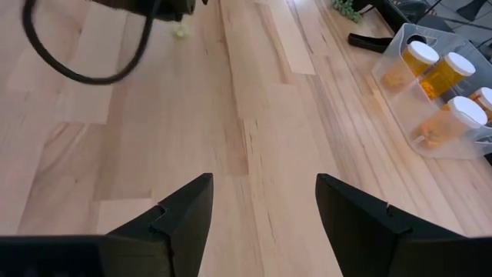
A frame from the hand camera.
Question: The round white cap at (420,50) vs. the bottle at (460,118) — which is nearer the gripper? Answer in a sentence.
Answer: Of the two candidates, the round white cap at (420,50) and the bottle at (460,118), the one nearest the TCP is the bottle.

